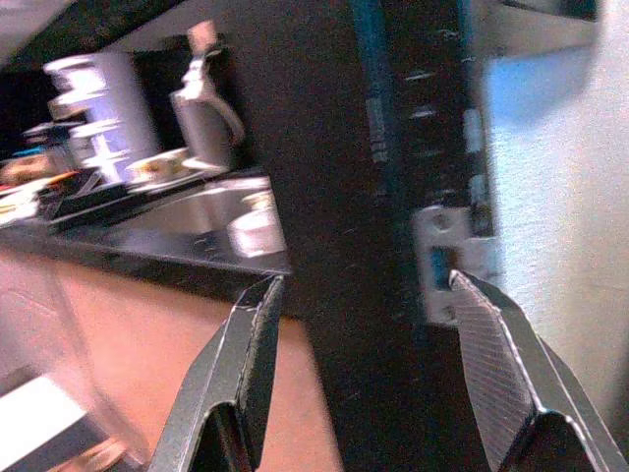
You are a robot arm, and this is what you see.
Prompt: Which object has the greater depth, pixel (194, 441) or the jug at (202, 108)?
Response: the jug at (202, 108)

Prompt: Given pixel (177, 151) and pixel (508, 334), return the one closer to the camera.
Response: pixel (508, 334)

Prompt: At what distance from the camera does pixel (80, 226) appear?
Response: 84 cm

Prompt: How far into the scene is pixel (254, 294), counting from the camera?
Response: 9 cm

